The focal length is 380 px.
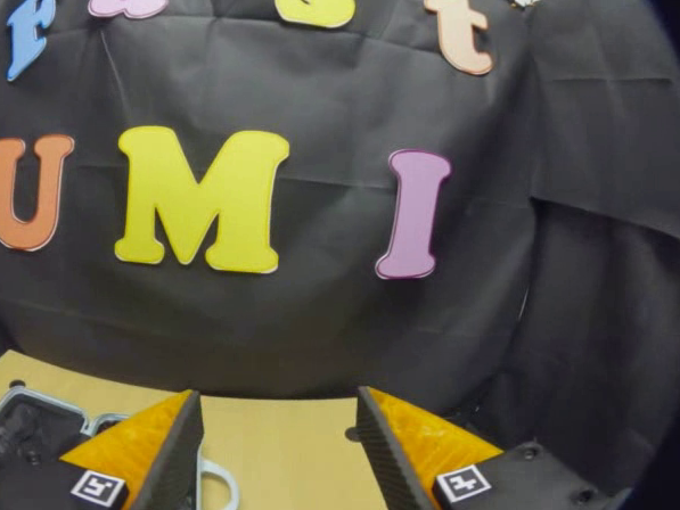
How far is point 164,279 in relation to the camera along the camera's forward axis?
72.8 centimetres

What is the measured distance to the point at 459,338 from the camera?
3.144 ft

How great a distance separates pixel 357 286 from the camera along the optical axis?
814mm

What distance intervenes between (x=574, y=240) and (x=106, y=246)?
117.8 centimetres

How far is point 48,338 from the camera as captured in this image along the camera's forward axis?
70.3cm

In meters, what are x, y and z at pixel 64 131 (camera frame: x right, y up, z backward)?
(-0.589, 0.326, -0.618)

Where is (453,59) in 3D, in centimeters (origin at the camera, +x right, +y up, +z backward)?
(30.3, 53.9, -78.0)

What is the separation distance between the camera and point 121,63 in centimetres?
62.0

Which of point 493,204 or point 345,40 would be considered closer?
point 345,40

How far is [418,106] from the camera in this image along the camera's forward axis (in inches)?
30.17

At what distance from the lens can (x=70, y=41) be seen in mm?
555

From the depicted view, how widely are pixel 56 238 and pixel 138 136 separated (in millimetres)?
329

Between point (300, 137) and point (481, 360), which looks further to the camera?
point (481, 360)

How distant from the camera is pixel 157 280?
28.59 inches

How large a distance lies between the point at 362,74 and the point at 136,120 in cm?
49.6

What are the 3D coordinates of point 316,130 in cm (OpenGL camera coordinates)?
(-4.0, 28.8, -72.2)

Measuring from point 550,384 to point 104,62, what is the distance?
4.929ft

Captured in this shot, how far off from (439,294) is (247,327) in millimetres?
467

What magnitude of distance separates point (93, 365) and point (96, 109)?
2.312 feet

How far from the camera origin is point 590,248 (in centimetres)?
85.1

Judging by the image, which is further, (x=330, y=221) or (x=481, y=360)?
(x=481, y=360)
